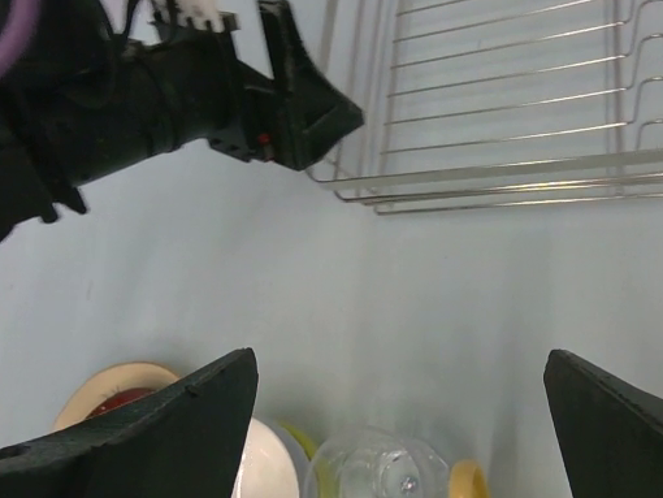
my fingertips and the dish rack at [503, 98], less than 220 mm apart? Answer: no
